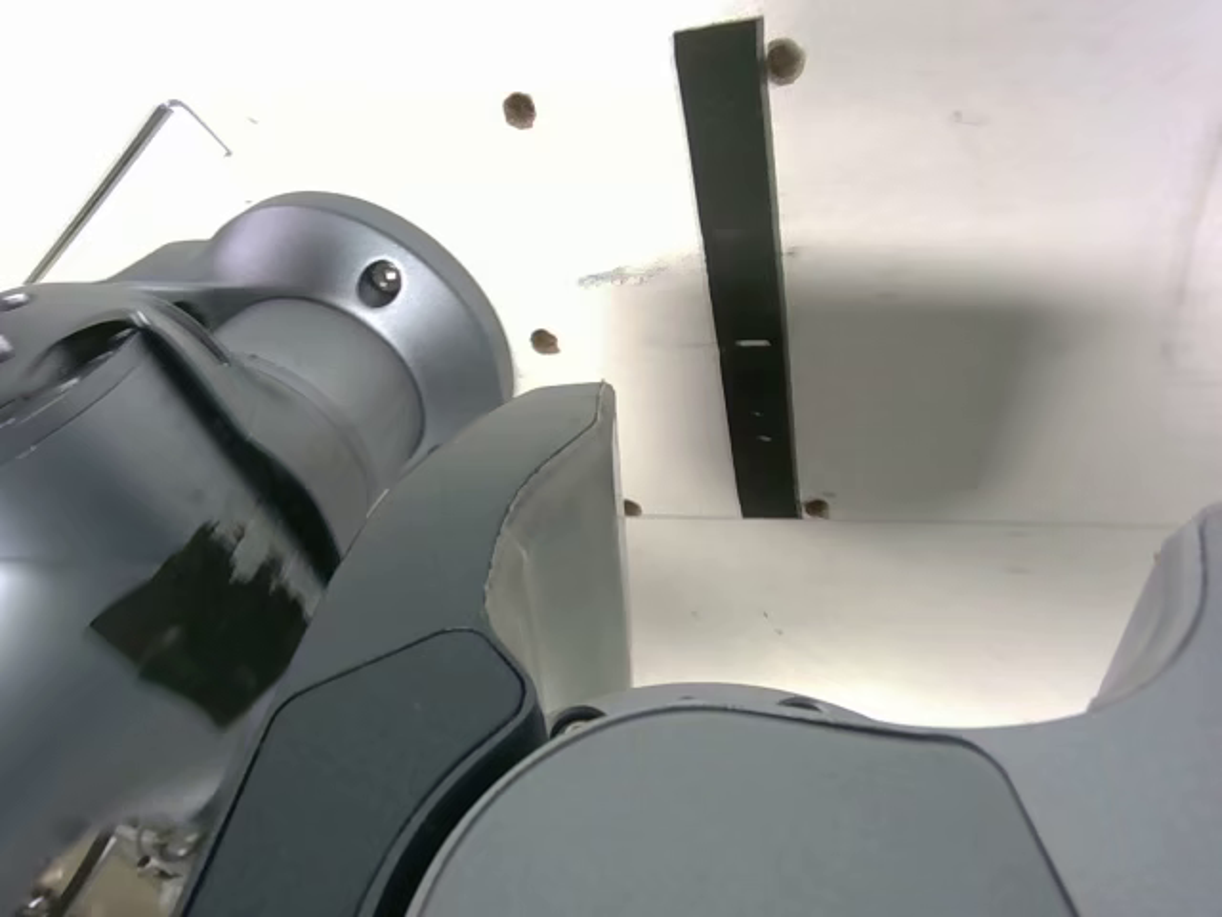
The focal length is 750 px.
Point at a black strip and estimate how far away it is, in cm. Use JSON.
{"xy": [718, 58], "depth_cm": 16.8}
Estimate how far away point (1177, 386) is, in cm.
19.2
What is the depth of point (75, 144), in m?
0.220
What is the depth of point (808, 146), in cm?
17.5
